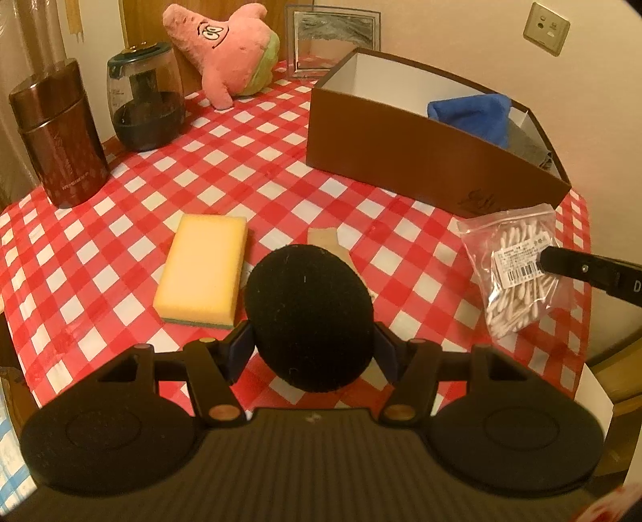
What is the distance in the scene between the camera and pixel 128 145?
0.382m

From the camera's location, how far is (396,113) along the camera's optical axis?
0.287 meters

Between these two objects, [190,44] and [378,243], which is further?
[190,44]

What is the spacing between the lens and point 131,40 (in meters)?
0.332

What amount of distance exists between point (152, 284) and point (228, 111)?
349 mm

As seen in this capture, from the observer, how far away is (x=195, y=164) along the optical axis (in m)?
0.383

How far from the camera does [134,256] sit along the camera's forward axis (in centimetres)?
28.7

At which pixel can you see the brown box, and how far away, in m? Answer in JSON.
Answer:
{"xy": [421, 161], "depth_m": 0.321}

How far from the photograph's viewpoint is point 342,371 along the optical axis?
13.5 centimetres

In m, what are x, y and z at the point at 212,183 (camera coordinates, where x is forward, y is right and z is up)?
(0.361, -0.129, 0.091)

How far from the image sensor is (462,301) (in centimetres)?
28.8

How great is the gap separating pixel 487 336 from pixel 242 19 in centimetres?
61.7

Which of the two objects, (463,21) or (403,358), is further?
(463,21)

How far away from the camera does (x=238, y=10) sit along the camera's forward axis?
0.415 meters

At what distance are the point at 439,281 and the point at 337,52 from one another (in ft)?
1.747

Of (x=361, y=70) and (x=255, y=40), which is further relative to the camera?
(x=361, y=70)

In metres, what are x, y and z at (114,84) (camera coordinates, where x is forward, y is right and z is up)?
(0.302, -0.280, 0.241)

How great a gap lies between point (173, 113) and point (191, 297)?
0.310 meters
